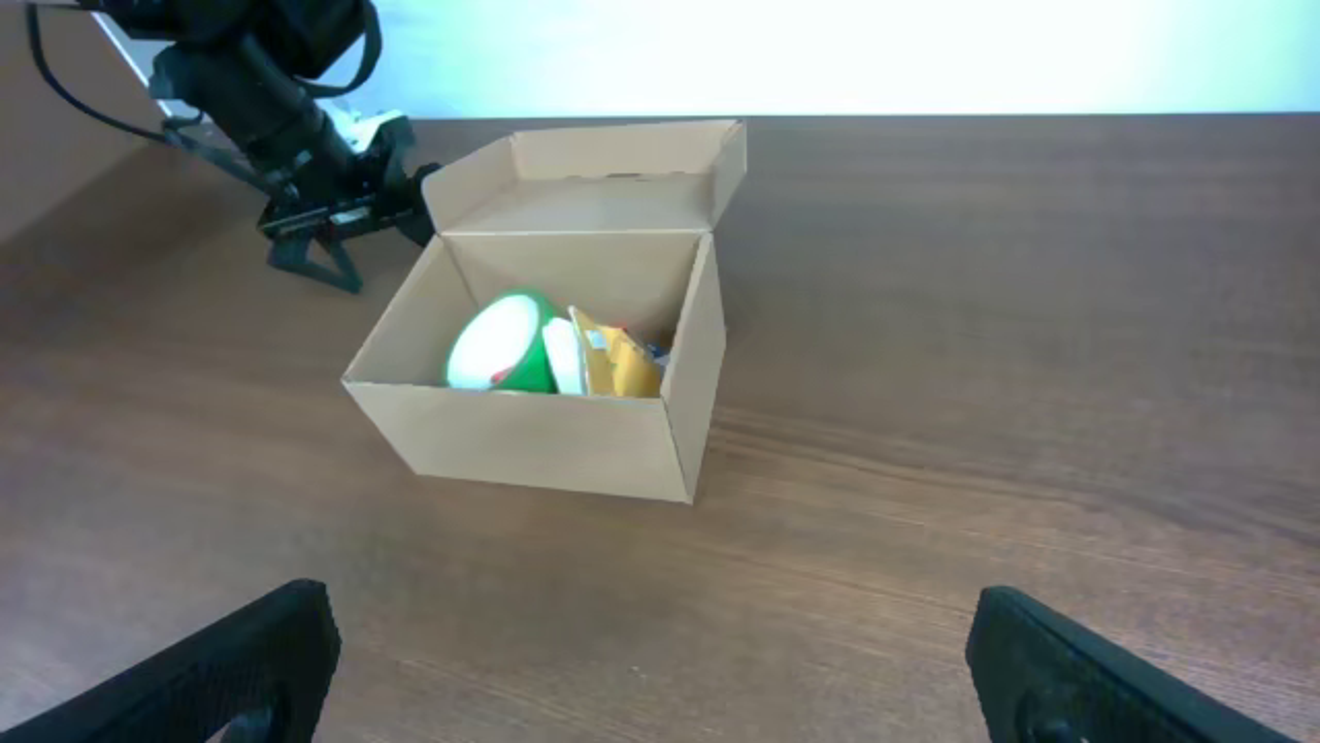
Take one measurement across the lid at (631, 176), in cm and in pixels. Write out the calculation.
Actual span ≈ 22.5 cm
Edges: (425, 180), (743, 174)
Span in pixels = √((743 - 425)² + (180 - 174)²) = 318 px
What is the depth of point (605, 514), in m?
0.407
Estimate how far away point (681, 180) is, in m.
0.513
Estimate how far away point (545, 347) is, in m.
0.410
